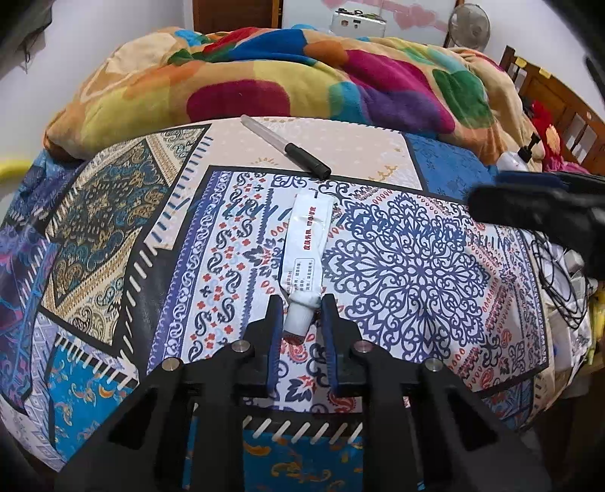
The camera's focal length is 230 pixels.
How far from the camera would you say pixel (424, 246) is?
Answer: Its depth is about 15.5 cm.
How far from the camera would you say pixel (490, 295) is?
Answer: Its depth is about 13.7 cm.
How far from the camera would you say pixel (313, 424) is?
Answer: Its depth is about 9.4 cm.
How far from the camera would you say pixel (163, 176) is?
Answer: Its depth is about 18.0 cm.
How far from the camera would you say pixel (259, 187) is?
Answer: Its depth is about 17.3 cm.
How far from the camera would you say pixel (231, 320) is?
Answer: Its depth is about 12.0 cm.
